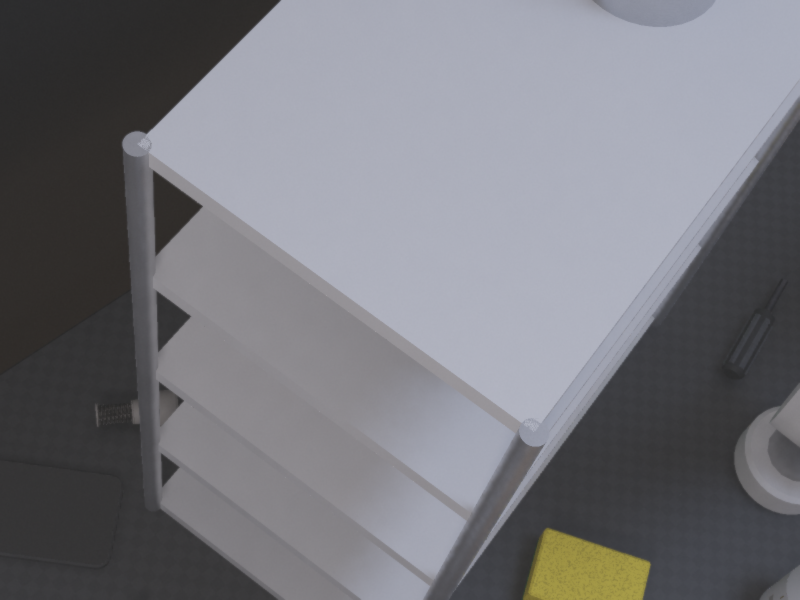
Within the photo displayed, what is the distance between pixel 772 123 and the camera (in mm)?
948

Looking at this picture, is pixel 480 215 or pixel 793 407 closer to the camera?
pixel 480 215

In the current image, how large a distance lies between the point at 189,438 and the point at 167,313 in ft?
0.73

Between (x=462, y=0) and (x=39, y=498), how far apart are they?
60.3 centimetres

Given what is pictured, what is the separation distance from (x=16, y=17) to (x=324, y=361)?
0.40 m

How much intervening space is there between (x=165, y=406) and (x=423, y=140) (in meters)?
0.54

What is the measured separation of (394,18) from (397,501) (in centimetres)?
31.8

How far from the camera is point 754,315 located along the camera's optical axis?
4.421 ft

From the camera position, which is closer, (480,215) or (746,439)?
(480,215)

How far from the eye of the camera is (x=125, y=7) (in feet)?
3.80

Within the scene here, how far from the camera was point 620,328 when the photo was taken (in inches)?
34.41

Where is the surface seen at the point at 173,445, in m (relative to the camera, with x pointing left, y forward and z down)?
(0.160, 1.091, 0.103)

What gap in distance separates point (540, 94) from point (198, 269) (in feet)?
0.71

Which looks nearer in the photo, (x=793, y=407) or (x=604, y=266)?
(x=604, y=266)

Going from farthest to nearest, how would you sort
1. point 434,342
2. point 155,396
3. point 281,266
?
1. point 155,396
2. point 281,266
3. point 434,342

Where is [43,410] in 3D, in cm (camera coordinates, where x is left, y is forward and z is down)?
(28.7, 124.4, 8.9)

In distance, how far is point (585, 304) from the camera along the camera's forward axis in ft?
2.38

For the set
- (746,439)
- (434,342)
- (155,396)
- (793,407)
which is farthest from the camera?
(746,439)

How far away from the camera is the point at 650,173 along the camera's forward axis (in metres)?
0.76

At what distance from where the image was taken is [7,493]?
47.35 inches

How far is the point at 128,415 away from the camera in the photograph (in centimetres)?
123.1

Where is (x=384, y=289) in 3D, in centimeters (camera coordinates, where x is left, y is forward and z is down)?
(0.7, 71.5, -0.5)

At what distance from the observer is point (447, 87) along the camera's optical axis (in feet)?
2.52
